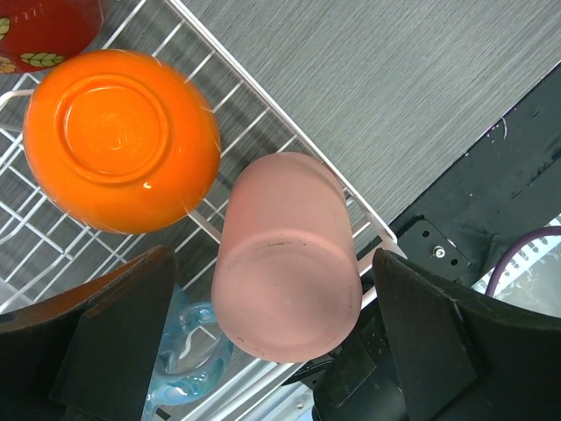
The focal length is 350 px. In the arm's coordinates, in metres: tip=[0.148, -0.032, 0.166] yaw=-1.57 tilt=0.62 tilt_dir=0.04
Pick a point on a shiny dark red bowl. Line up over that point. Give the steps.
Shiny dark red bowl: pixel (44, 30)
Going straight down, the gripper lands at: (273, 254)
Gap right in the picture ~ -0.120 m
Gap up in the picture ~ 0.100 m
Picture right, in the arm's axes = (cos(yaw), sin(yaw)) = (cos(-1.57), sin(-1.57)) = (0.001, -1.000)
Picture up, in the arm's axes = (-sin(yaw), cos(yaw)) = (1.000, 0.001)
Move = gap right * picture right + gap up * picture up = -0.120 * (0.001, -1.000) + 0.100 * (1.000, 0.001) = (0.100, 0.120) m
Target = tip + move = (0.148, -0.032) + (0.100, 0.120) = (0.248, 0.088) m
Length of the move = sqrt(0.100**2 + 0.120**2) = 0.156 m
Lined up already (within 0.02 m)? 0.156 >= 0.02, so no
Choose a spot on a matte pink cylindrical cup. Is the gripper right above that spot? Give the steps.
Matte pink cylindrical cup: pixel (285, 258)
Going straight down, the gripper lands at: (273, 254)
Gap right in the picture ~ 0.005 m
Gap up in the picture ~ 0.006 m
Picture right, in the arm's axes = (cos(yaw), sin(yaw)) = (cos(-1.57), sin(-1.57)) = (0.001, -1.000)
Picture up, in the arm's axes = (-sin(yaw), cos(yaw)) = (1.000, 0.001)
Move = gap right * picture right + gap up * picture up = 0.005 * (0.001, -1.000) + 0.006 * (1.000, 0.001) = (0.006, -0.005) m
Target = tip + move = (0.148, -0.032) + (0.006, -0.005) = (0.154, -0.037) m
Length of the move = sqrt(0.006**2 + (-0.005)**2) = 0.008 m
Lined up (within 0.02 m)? 0.008 < 0.02, so yes
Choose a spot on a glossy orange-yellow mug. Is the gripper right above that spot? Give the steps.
Glossy orange-yellow mug: pixel (118, 139)
Going straight down, the gripper lands at: (273, 254)
Gap right in the picture ~ -0.081 m
Gap up in the picture ~ 0.046 m
Picture right, in the arm's axes = (cos(yaw), sin(yaw)) = (cos(-1.57), sin(-1.57)) = (0.001, -1.000)
Picture up, in the arm's axes = (-sin(yaw), cos(yaw)) = (1.000, 0.001)
Move = gap right * picture right + gap up * picture up = -0.081 * (0.001, -1.000) + 0.046 * (1.000, 0.001) = (0.046, 0.081) m
Target = tip + move = (0.148, -0.032) + (0.046, 0.081) = (0.194, 0.049) m
Length of the move = sqrt(0.046**2 + 0.081**2) = 0.093 m
Lined up (within 0.02 m)? 0.093 >= 0.02, so no
